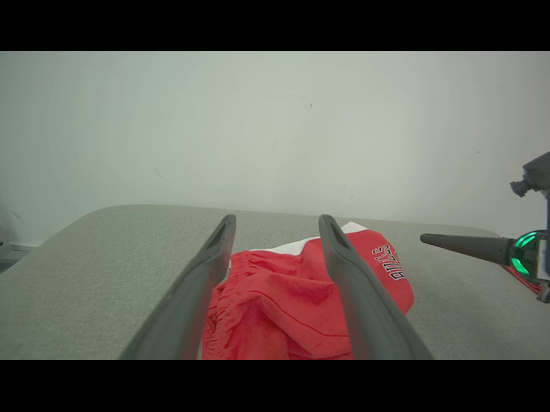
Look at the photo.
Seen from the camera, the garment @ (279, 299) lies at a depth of 6.7 inches.
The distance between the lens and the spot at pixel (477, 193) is 26.2 inches.
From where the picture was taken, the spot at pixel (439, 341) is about 8.6 inches away.
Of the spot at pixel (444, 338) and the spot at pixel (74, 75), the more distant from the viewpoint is the spot at pixel (74, 75).
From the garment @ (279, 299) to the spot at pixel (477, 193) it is 33.2 inches.
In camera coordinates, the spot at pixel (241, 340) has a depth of 6.1 inches.
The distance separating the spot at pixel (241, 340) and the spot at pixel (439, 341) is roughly 8.8 inches.
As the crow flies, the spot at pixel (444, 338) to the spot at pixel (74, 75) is 32.3 inches.
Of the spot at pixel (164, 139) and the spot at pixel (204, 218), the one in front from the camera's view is the spot at pixel (204, 218).
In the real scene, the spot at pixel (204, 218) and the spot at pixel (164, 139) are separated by 10.7 inches, point to point.
